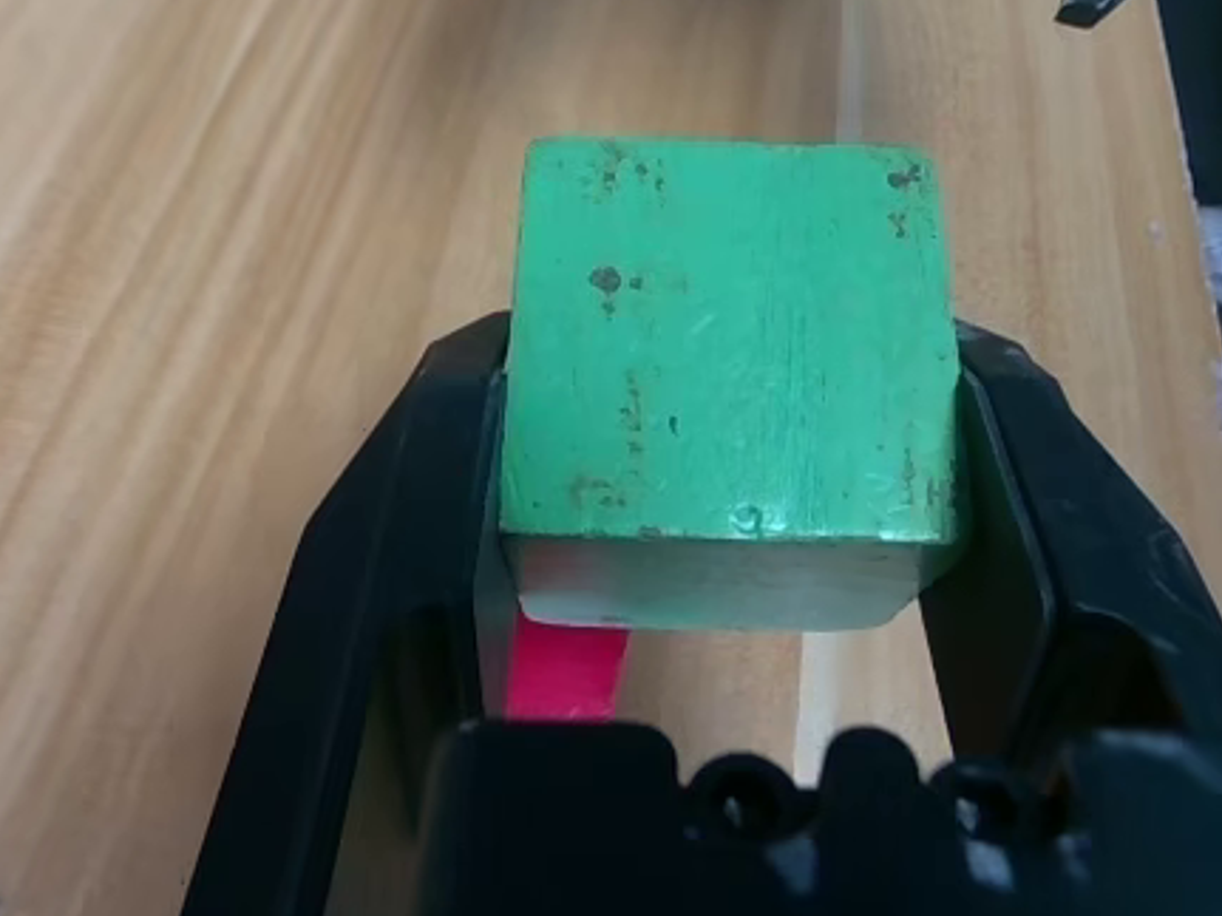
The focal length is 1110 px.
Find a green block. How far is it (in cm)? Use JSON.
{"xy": [735, 364], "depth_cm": 10.2}
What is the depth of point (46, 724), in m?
0.171
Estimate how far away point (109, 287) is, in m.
0.218
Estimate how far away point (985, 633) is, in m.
0.091
